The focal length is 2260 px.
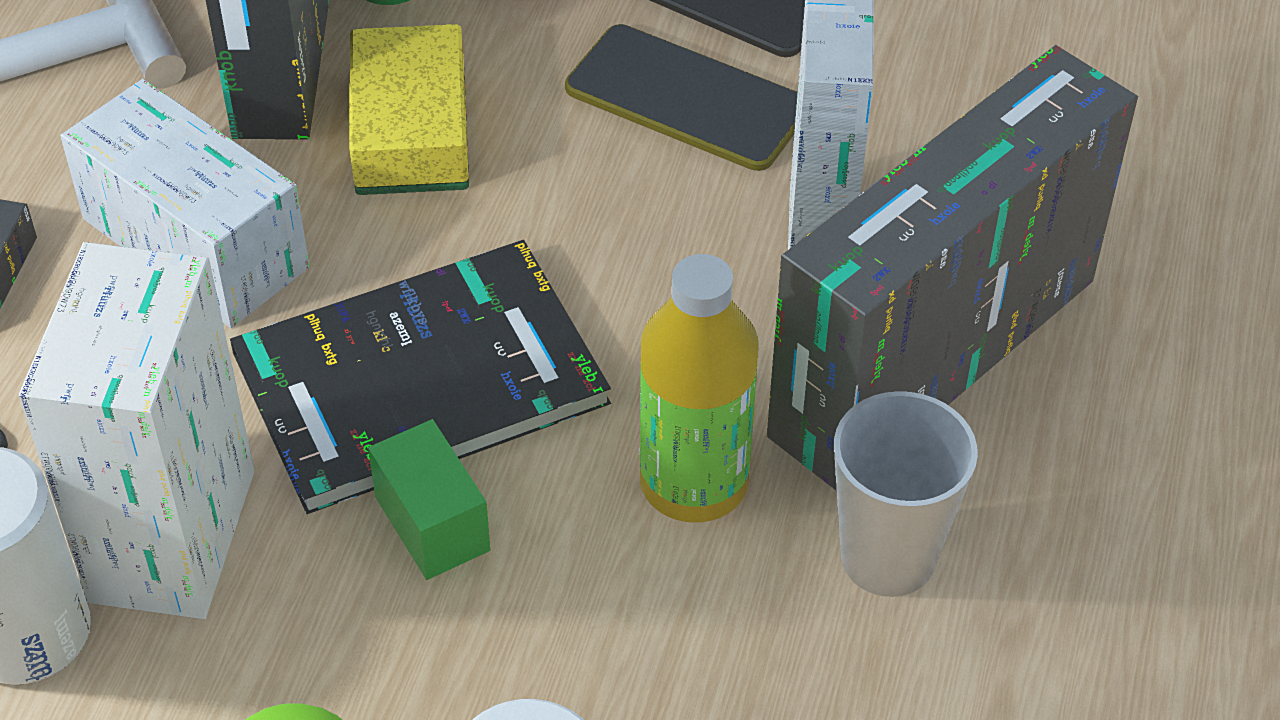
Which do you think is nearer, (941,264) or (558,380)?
(941,264)

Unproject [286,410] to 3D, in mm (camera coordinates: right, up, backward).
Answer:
(-196, -28, -1252)

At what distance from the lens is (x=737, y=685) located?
1159mm

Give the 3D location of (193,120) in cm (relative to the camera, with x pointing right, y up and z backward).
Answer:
(-25.9, 13.9, -131.2)

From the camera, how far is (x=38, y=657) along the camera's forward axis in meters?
1.139

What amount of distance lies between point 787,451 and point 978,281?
0.472 feet

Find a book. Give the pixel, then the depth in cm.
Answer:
[418,368], 127.1 cm

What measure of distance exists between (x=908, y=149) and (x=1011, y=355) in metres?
0.172

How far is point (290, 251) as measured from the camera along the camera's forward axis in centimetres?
131.2

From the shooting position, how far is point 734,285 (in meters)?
1.331

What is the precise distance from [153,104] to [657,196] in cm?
30.4

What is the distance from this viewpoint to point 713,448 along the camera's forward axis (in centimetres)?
117.3

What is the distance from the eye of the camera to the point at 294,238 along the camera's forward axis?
4.294 feet

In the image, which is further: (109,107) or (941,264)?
(109,107)

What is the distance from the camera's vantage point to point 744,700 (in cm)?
115.3

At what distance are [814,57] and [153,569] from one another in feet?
1.434

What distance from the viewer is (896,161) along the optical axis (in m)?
1.396

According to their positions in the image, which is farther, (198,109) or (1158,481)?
(198,109)
